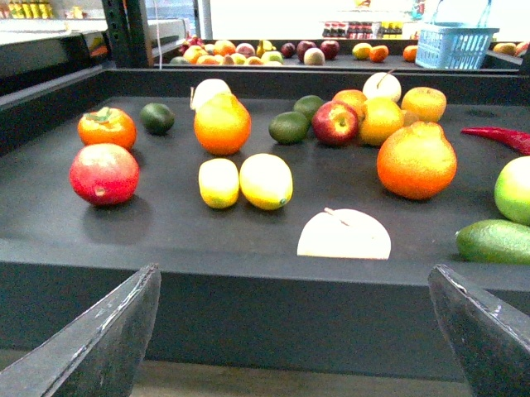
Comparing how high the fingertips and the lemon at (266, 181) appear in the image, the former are lower.
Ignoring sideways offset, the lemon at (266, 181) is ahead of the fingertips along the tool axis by 280 millimeters.
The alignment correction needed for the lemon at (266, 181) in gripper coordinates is 7 millimeters to the left and 107 millimeters down.
